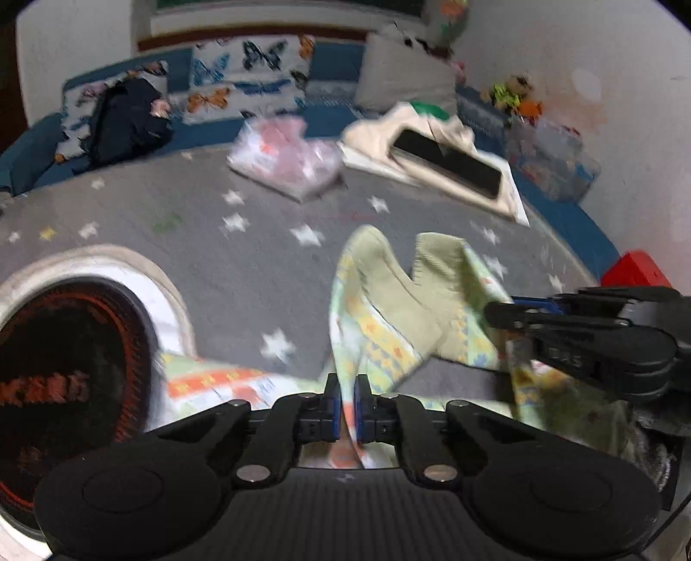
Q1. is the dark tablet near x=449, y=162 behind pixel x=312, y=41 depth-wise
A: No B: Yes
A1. A

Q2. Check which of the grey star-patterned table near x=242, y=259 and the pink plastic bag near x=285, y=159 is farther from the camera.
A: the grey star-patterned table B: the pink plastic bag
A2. B

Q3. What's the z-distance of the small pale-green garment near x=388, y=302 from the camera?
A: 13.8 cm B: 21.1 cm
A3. B

